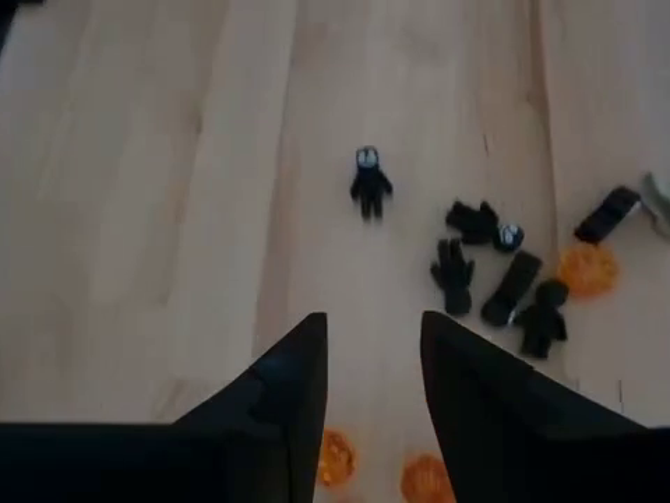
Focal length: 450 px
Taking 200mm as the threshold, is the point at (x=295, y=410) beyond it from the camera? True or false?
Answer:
False.
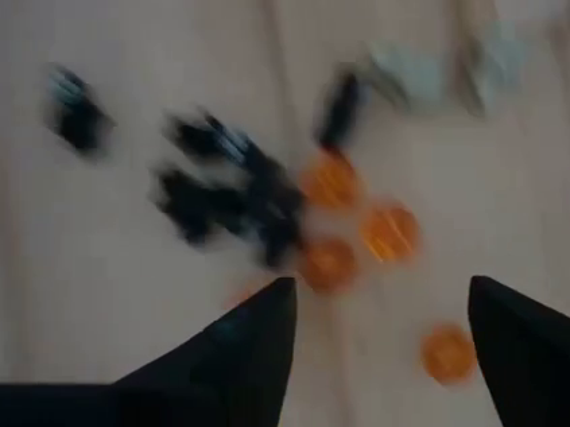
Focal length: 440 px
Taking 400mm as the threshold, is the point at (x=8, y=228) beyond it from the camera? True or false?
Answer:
False.
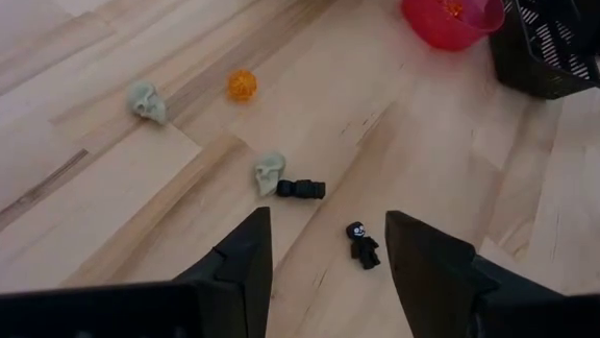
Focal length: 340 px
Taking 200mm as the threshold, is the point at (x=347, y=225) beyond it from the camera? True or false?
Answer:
True.
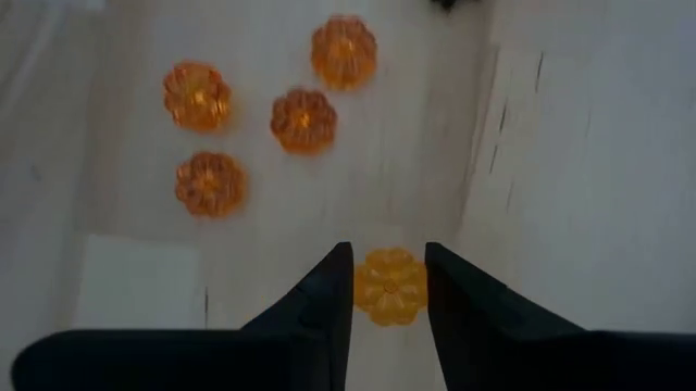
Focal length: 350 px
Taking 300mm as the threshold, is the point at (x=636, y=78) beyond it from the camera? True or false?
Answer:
False.
